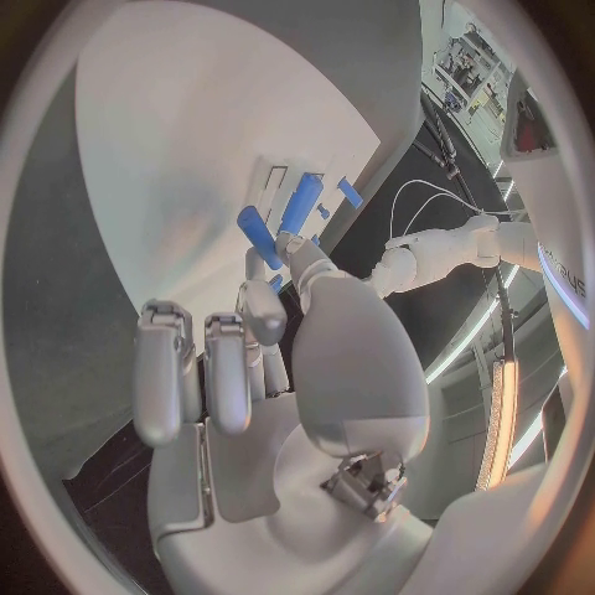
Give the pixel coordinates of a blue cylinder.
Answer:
(258, 237)

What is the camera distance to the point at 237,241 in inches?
6.52

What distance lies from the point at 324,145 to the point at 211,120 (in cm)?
12.7

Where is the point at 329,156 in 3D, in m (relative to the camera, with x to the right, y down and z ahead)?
(0.045, -0.134, 0.171)

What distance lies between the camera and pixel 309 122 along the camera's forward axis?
0.111 m

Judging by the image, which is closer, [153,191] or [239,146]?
[153,191]

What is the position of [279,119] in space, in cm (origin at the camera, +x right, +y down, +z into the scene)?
(-0.8, -10.0, 9.2)

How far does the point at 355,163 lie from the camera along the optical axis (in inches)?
9.26

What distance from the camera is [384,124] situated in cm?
20.1

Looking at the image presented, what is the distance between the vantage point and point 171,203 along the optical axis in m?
0.081

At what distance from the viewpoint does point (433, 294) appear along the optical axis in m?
0.765

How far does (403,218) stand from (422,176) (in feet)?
0.563

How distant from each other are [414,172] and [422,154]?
0.075 meters

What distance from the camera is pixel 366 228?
0.723m

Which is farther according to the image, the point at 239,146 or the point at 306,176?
the point at 306,176

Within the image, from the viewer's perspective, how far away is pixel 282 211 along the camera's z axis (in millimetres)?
158

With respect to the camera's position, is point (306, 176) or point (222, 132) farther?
point (306, 176)

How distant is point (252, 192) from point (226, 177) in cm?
3.1
